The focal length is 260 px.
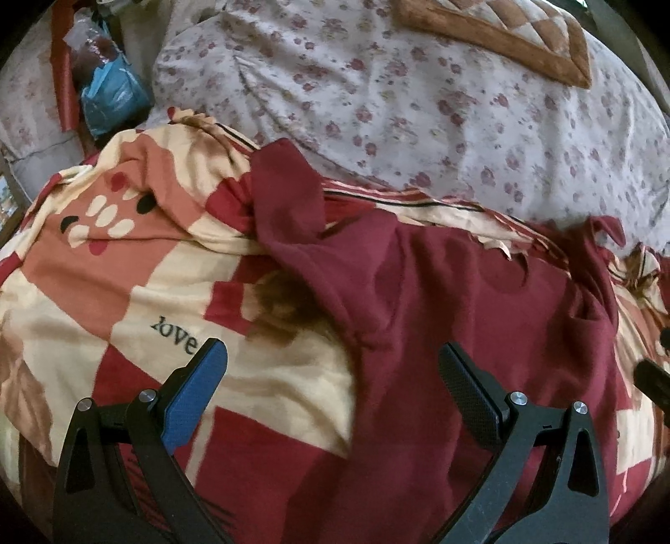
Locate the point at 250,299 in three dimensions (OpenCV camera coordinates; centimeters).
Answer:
(-8.2, 2.6, 24.9)

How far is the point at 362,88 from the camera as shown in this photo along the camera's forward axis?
0.35 m

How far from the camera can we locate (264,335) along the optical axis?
22.8 centimetres

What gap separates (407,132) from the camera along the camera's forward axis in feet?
1.15

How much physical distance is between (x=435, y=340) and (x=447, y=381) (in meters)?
0.11

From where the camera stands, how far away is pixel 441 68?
0.29 m

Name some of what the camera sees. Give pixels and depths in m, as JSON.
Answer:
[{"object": "patterned blanket", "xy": [125, 268], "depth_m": 0.210}]

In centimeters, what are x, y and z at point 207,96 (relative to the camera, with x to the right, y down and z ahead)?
(-25.3, -36.1, 38.6)

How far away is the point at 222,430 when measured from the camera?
0.16m

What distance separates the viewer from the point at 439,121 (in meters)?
0.33

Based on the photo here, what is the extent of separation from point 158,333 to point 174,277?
0.07 meters

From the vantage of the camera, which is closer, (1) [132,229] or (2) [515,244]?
(1) [132,229]

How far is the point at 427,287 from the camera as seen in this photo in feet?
0.79

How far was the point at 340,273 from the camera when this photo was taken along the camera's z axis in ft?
0.63

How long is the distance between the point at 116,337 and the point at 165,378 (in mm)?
64

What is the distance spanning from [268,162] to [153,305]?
0.27 meters

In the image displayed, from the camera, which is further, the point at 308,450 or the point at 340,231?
the point at 340,231

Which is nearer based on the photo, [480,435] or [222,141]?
[480,435]
